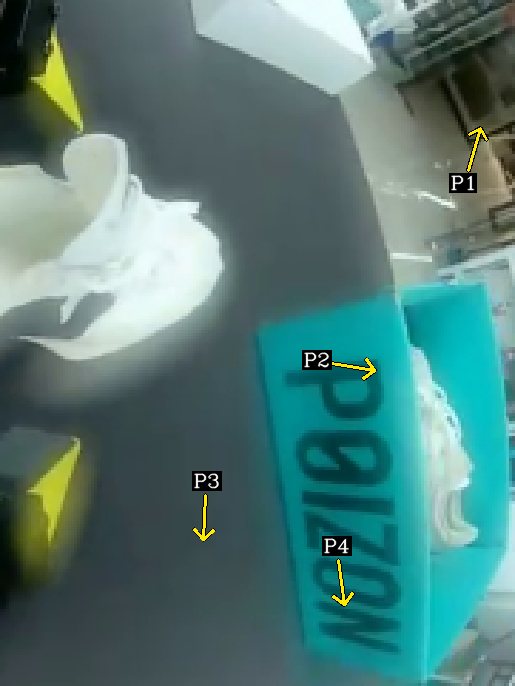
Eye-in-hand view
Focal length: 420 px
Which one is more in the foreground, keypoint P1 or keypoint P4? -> Keypoint P4
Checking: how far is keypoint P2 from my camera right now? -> 12.6 in
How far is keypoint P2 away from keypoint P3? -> 8.1 in
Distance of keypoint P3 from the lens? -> 13.3 in
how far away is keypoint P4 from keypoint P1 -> 220.1 in
